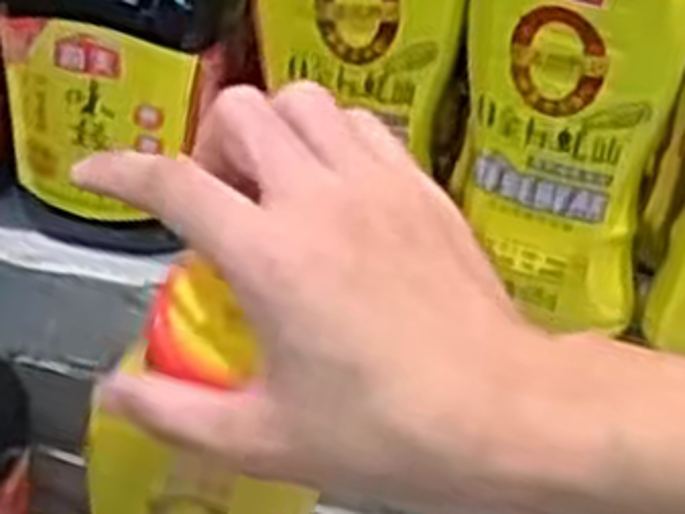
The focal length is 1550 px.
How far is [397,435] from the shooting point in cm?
41.1

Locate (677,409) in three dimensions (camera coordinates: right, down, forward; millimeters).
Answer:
(84, 38, 386)

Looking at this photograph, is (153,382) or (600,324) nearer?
(153,382)

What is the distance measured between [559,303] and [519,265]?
0.86 inches

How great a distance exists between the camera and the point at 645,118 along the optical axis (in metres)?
0.541

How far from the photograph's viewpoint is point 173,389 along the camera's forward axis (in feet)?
1.486

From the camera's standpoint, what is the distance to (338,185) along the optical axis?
0.441 m

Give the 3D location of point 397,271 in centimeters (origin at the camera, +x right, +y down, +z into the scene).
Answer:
(1.5, 0.4, 42.8)

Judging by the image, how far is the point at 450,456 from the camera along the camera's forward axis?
407mm

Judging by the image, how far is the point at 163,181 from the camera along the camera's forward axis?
449 mm

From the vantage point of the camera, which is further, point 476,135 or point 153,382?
point 476,135

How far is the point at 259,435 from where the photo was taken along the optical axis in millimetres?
426

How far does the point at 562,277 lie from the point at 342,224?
0.555 feet

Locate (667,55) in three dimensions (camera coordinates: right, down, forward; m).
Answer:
(0.112, -0.069, 0.529)

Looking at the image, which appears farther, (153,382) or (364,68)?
(364,68)

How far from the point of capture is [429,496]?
0.417 m

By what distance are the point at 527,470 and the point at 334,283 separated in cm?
7.2

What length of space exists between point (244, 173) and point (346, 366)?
0.073 m

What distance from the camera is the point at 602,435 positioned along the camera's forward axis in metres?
0.392

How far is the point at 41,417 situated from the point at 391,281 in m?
0.288

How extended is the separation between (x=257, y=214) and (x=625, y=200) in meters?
0.182
